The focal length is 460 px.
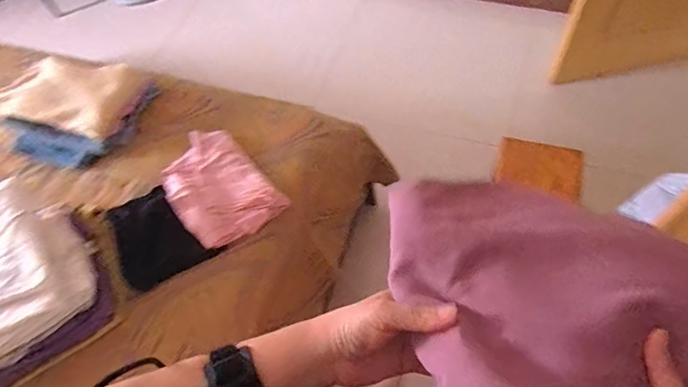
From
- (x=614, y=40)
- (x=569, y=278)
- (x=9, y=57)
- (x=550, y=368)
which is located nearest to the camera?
(x=550, y=368)

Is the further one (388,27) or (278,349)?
(388,27)

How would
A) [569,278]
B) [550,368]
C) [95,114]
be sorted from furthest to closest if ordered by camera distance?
[95,114] → [569,278] → [550,368]

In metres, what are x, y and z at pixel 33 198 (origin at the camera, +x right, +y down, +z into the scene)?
(-0.725, 0.008, 1.163)

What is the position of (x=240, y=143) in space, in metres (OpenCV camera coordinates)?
(-0.246, -0.122, 1.130)

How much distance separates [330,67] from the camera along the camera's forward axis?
2.246 m

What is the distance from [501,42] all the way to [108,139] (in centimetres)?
171.0

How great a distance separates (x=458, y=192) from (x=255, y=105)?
84.8cm

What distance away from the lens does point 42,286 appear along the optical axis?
862 mm

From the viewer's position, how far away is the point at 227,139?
110.6 centimetres

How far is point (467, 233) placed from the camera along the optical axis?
0.385 metres

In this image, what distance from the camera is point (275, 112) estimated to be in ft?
3.787

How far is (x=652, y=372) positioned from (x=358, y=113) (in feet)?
6.944

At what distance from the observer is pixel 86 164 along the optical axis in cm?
115.9

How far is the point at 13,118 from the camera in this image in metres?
1.171

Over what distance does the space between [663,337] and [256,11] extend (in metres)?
2.268

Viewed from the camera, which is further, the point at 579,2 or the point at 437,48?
the point at 437,48

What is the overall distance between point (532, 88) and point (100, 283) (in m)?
1.883

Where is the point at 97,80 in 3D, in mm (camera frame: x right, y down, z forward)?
(-580, -272, 1138)

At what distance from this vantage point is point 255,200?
1.039 m

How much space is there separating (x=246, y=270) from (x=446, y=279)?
70.5 cm

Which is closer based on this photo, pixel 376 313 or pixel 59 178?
pixel 376 313

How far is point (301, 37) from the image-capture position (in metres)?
2.272
